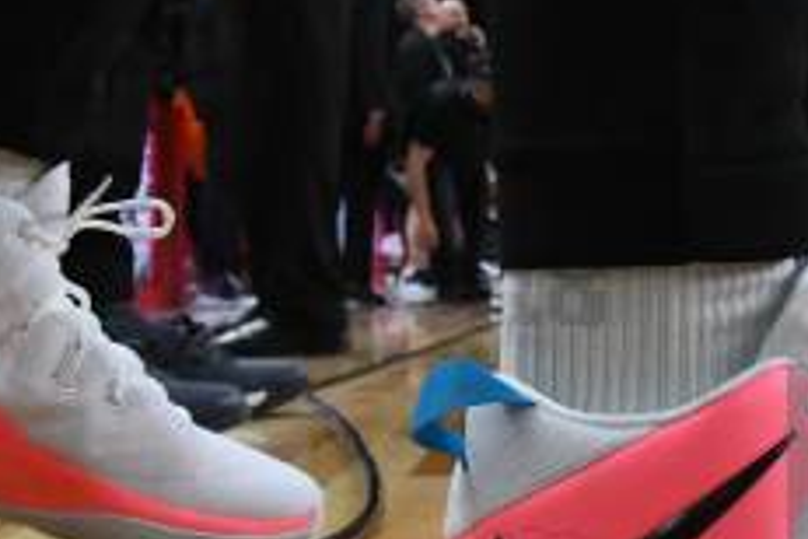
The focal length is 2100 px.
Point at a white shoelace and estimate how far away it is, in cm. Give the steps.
Position in the image: (82, 306)
Edge pixels: (96, 187), (110, 404)
Apparent size = √((110 − 96)² + (404 − 187)²) = 217 px
Physical size ≈ 9.7 cm
Depth = focal length × physical size ÷ apparent size = 2100 × 9.7 ÷ 217 = 93.9 cm
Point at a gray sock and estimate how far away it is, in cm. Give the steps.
Position in the image: (638, 330)
Edge pixels: (501, 348), (778, 313)
Apparent size = √((778 − 501)² + (348 − 313)²) = 279 px
Physical size ≈ 8.6 cm
Depth = focal length × physical size ÷ apparent size = 2100 × 8.6 ÷ 279 = 64.7 cm
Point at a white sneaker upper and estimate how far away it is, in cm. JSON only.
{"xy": [29, 334], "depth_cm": 91.2}
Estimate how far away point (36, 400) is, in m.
0.908
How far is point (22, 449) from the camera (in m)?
0.909
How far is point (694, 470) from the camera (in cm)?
63.7
